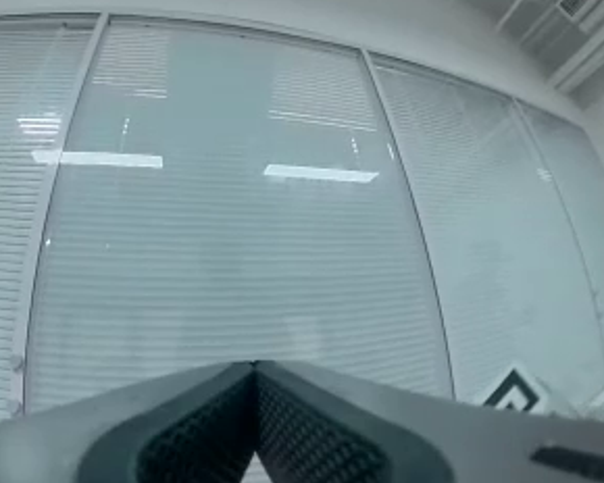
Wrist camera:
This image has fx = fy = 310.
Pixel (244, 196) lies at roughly 0.832 m from the camera.
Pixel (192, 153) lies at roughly 0.816 m from the camera.
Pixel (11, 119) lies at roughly 0.642 m from the camera.
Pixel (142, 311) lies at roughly 0.654 m from the camera.
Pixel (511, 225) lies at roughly 1.217 m from the camera.
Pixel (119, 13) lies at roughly 0.857 m from the camera.
